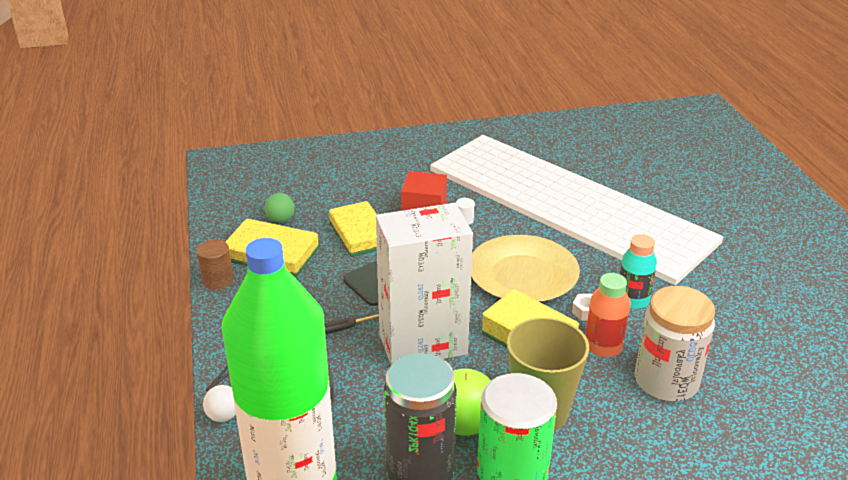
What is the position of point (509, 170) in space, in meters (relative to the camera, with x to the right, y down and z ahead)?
(0.133, -0.108, 1.420)

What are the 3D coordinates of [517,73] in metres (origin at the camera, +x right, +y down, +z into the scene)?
(0.374, -0.665, 3.649)

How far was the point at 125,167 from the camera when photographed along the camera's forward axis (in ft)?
10.02

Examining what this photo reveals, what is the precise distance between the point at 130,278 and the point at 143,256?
0.341 feet

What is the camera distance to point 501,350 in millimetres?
1108

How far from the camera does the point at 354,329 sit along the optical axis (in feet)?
3.73

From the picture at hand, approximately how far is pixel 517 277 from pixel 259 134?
218.3 cm

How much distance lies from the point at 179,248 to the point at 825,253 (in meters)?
1.90

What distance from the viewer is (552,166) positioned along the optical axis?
1426 mm

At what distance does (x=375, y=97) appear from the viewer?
11.401 feet

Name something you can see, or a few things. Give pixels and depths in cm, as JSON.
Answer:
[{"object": "plate", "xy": [524, 267], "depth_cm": 123.6}, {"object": "bottle", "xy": [639, 269], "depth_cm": 113.7}]

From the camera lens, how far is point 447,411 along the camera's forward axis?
2.853 ft

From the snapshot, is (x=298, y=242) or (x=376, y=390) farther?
(x=298, y=242)

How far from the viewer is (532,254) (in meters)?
1.26

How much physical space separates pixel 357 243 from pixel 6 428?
129.6cm

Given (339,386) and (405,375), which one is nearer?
(405,375)

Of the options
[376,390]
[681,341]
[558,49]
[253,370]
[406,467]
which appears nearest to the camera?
[253,370]

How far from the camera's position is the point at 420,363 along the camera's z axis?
0.89 metres
